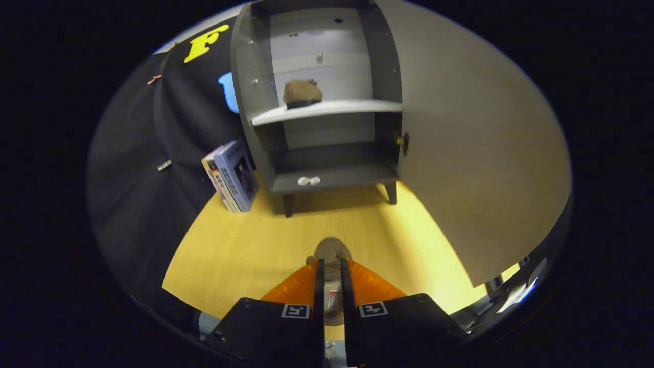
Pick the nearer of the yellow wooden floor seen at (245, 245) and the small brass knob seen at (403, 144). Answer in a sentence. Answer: The small brass knob is closer.
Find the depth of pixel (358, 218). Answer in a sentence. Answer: Pixel (358, 218) sits about 454 mm away.
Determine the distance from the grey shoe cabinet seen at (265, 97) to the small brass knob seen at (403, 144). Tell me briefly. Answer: Best guess: 397 mm.
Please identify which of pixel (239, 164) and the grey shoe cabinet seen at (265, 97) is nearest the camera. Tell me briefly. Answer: Should be the grey shoe cabinet seen at (265, 97).
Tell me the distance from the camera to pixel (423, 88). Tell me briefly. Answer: Maybe 197 mm.
